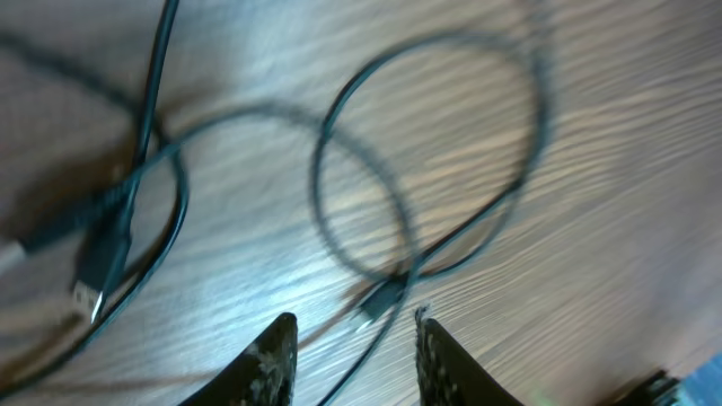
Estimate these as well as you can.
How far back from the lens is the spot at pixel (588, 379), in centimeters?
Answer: 37.6
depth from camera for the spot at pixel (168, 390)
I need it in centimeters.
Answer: 18.3
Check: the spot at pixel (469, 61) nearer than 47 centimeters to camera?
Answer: Yes
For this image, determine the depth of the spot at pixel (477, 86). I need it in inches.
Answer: 7.7
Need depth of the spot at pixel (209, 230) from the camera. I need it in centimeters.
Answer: 16.4
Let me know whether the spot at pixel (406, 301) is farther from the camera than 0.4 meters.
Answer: No
